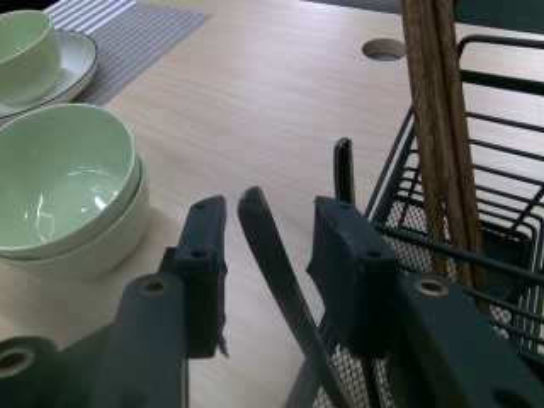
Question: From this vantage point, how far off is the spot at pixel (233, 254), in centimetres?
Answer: Approximately 27.7 cm.

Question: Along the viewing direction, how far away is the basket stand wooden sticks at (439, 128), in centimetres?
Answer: The depth is 17.6 cm.

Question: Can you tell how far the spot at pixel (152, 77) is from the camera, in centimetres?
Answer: Maybe 43.1 cm.

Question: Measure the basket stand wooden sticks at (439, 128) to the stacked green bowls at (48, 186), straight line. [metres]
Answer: That's roughly 0.275 m.

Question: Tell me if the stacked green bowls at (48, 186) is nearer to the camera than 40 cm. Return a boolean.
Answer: True

